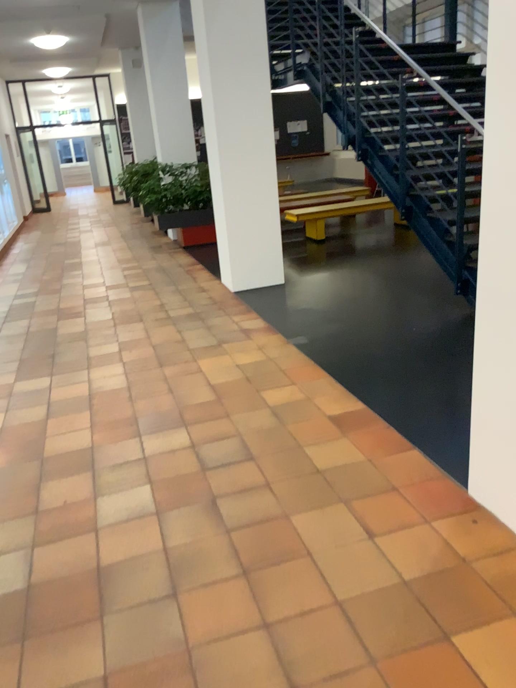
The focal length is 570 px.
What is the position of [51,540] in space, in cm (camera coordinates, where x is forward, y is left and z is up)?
(234, 84, -84)

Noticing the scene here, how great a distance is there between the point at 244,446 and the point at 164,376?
3.95 feet

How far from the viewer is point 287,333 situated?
4531 millimetres

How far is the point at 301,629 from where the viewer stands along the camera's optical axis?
1796 mm

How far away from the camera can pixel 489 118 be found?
1.85 meters

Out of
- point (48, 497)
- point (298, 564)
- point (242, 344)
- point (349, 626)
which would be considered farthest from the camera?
point (242, 344)

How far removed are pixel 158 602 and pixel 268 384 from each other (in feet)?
5.99

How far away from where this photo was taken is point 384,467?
2.62m

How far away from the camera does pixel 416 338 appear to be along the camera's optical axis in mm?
4113

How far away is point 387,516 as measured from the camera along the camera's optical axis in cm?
230

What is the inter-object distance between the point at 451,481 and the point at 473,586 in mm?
626

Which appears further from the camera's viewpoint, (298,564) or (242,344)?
(242,344)

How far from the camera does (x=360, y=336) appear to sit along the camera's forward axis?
4.31 m

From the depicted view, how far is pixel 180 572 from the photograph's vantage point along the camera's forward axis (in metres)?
2.08

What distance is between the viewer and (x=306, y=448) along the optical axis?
2.82 meters

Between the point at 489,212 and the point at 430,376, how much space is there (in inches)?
70.4

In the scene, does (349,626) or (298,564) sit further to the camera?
(298,564)

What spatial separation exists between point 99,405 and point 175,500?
1246 mm

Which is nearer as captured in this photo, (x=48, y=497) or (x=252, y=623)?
(x=252, y=623)

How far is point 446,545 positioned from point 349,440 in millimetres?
837

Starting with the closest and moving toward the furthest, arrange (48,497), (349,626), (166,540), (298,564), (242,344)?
(349,626), (298,564), (166,540), (48,497), (242,344)

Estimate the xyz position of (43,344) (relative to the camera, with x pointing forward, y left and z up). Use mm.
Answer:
(4824, 1813, -64)

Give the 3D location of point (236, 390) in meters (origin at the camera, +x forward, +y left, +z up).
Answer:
(3.59, 0.13, -0.34)
